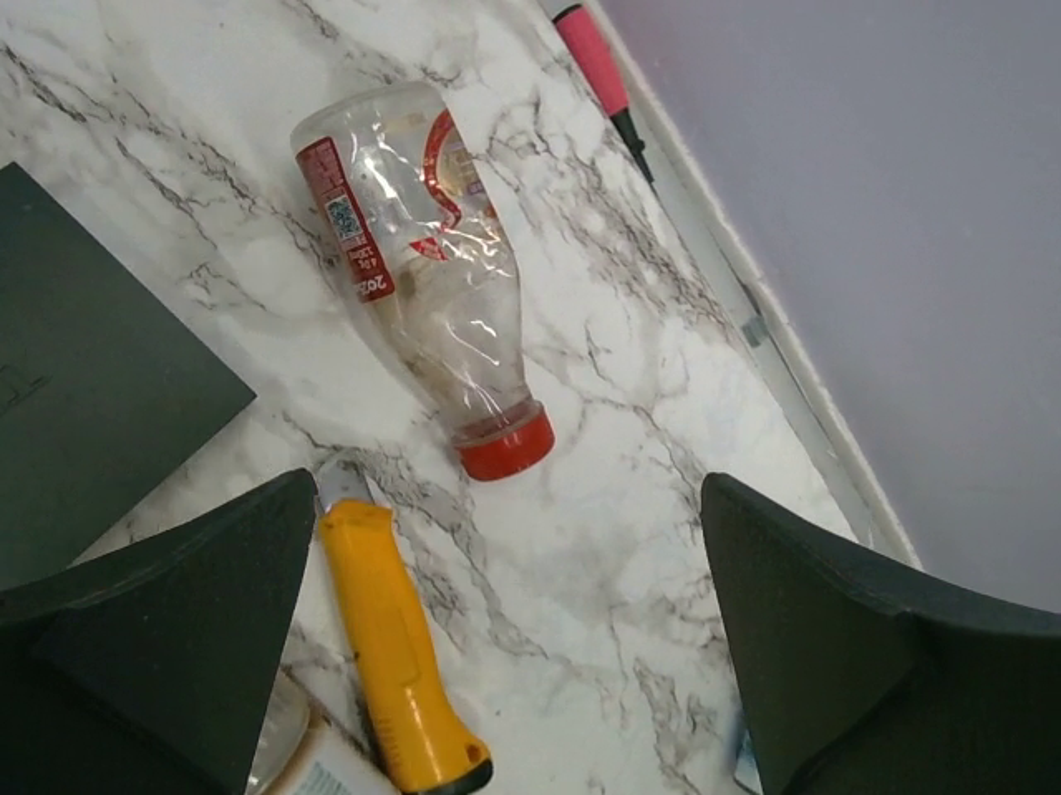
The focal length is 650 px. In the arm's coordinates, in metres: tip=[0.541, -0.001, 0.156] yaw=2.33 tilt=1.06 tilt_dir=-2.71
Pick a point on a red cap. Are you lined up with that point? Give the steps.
Red cap: at (509, 454)
Spot straight below the gripper: (359, 480)
Gap right in the picture: about 0.050 m
Gap up in the picture: about 0.011 m
Picture right, in the arm's axes = (cos(yaw), sin(yaw)) = (cos(2.33), sin(2.33)) = (-0.688, 0.725)
Picture up, in the arm's axes = (-sin(yaw), cos(yaw)) = (-0.725, -0.688)
Move = gap right * picture right + gap up * picture up = 0.050 * (-0.688, 0.725) + 0.011 * (-0.725, -0.688) = (-0.042, 0.029) m
Goal = tip + move = (0.541, -0.001) + (-0.042, 0.029) = (0.499, 0.028) m
Distance to move = sqrt((-0.042)^2 + 0.029^2) = 0.051 m
Lined up (within 0.02 m)? 0.051 >= 0.02, so no
